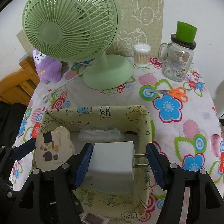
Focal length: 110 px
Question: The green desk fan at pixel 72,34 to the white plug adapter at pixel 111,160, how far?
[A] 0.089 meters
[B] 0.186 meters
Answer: B

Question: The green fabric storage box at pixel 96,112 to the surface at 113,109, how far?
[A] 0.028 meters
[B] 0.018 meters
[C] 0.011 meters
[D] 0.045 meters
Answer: A

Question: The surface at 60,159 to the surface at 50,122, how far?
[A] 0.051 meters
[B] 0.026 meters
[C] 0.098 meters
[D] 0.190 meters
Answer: C

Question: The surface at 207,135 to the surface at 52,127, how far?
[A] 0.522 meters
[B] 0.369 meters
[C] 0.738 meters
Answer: B

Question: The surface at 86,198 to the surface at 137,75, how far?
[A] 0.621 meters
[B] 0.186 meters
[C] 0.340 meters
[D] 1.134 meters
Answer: C

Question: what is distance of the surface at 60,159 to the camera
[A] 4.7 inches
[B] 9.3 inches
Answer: A

